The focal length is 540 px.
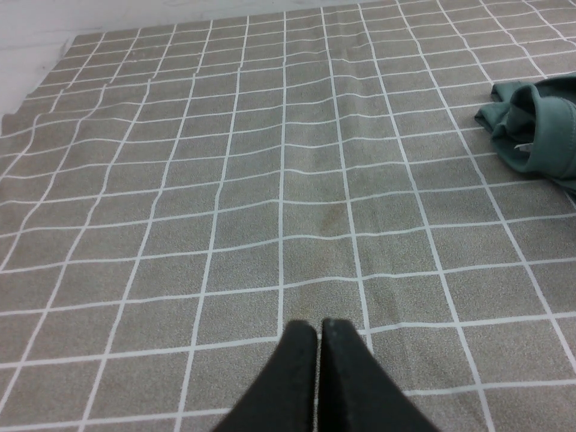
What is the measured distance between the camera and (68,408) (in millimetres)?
278

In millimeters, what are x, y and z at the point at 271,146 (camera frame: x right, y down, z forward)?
(-14, -57, 449)

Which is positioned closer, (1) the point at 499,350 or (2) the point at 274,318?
(1) the point at 499,350

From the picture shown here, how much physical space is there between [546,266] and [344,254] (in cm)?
11.7

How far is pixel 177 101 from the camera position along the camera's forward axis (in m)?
0.543

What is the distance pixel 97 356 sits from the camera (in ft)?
0.990

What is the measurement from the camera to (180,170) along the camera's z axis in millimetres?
441

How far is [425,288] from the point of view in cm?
30.5

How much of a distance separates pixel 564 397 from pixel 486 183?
16.7cm

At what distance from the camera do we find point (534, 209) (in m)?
0.345

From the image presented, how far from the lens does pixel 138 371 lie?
290 millimetres

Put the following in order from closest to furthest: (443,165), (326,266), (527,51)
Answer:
(326,266), (443,165), (527,51)

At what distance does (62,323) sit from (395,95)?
1.098 feet

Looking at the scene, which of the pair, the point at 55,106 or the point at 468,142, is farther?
the point at 55,106

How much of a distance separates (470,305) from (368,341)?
2.37 inches

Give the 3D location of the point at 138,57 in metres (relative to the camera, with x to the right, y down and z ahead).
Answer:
(-0.175, -0.187, 0.651)

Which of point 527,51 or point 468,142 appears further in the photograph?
point 527,51

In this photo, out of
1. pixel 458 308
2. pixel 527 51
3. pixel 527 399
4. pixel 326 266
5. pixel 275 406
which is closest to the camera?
pixel 275 406

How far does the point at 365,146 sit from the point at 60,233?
0.236 m

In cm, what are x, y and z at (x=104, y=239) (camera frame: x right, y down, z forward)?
(-12.8, 1.6, 38.3)

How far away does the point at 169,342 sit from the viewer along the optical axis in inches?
11.89

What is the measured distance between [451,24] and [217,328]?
1.480 feet

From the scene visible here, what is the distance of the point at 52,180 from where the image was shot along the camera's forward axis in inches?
17.84
